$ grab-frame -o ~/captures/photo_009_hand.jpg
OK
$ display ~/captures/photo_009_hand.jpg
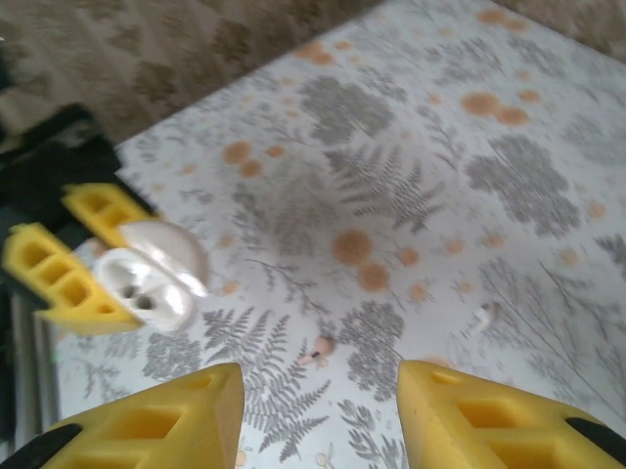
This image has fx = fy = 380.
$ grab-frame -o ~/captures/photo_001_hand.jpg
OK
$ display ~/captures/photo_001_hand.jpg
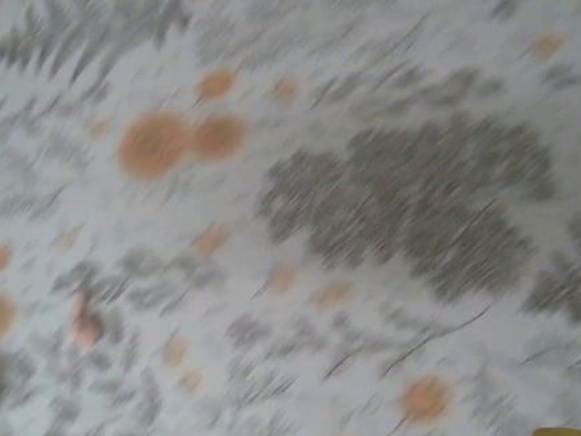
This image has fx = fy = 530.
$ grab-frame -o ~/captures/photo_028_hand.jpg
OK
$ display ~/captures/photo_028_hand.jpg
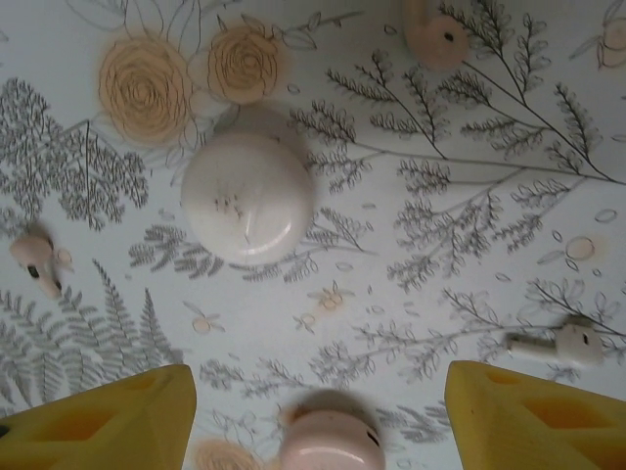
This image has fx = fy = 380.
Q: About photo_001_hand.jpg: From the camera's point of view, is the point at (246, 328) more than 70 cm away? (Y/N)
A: N
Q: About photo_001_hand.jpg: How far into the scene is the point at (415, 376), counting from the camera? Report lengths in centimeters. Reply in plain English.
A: It's about 25.0 cm away.
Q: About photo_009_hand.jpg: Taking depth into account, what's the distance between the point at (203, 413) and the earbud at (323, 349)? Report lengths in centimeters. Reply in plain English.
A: My estimate is 28.0 cm.
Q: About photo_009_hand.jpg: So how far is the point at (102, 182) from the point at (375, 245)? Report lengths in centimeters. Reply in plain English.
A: That's roughly 25.9 cm.
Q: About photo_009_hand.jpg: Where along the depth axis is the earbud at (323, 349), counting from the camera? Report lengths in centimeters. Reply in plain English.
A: Roughly 33.6 cm from the viewpoint.
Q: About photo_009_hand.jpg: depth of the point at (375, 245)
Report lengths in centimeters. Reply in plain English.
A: 38.0 cm or so.
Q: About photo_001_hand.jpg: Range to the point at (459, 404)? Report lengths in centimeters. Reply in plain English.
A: I'd estimate 24.2 cm.
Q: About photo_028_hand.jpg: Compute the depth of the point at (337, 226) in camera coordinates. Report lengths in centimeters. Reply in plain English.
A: Its depth is about 15.1 cm.
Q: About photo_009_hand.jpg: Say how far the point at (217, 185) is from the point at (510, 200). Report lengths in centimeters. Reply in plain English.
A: 33.1 cm or so.
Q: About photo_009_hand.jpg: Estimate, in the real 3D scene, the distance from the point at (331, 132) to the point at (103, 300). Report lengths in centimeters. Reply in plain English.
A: Approximately 36.8 cm.
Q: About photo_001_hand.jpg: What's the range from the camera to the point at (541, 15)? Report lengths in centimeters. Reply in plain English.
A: About 31.4 cm.
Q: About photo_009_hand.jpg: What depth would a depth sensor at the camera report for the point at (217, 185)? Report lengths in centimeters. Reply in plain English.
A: The camera is 47.7 cm from the point at (217, 185).
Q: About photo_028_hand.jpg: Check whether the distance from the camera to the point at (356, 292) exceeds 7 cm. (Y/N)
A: Y
